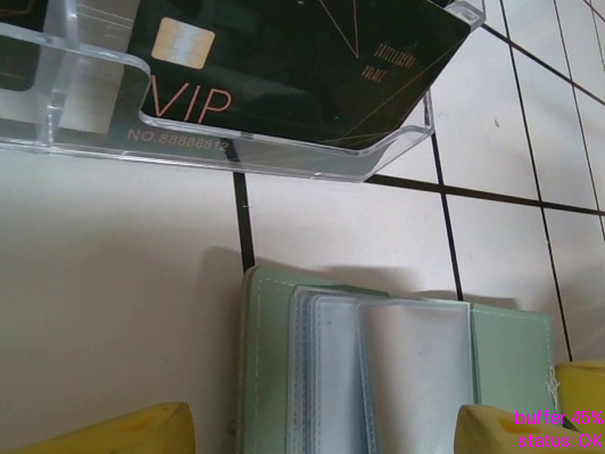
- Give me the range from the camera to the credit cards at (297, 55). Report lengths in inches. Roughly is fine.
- The depth is 4 inches.
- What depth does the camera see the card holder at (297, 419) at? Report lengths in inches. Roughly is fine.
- Around 4 inches.
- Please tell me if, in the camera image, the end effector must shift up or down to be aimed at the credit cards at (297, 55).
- Up, in the camera frame.
